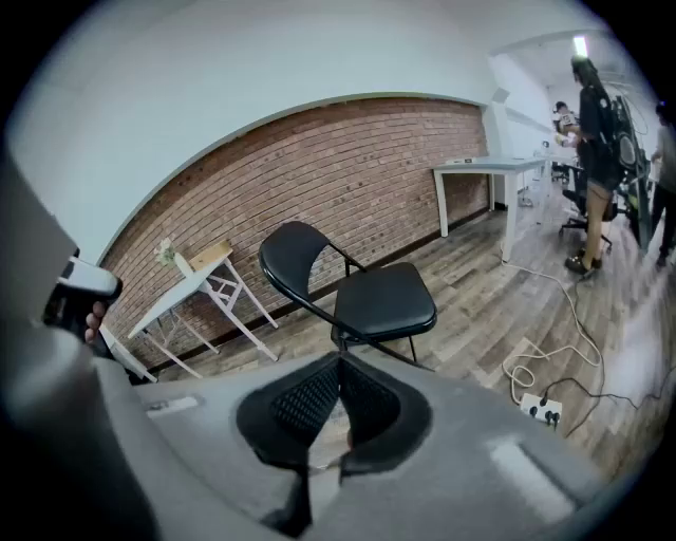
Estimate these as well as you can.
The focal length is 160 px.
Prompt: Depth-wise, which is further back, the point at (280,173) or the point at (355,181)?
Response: point at (355,181)

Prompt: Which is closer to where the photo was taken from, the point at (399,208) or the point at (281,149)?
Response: point at (281,149)

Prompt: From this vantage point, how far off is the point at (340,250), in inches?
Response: 31.1

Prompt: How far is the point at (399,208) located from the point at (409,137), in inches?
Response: 25.3

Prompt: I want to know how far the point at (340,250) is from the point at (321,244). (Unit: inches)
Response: 4.9

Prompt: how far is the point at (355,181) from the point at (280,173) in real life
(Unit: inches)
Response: 21.8

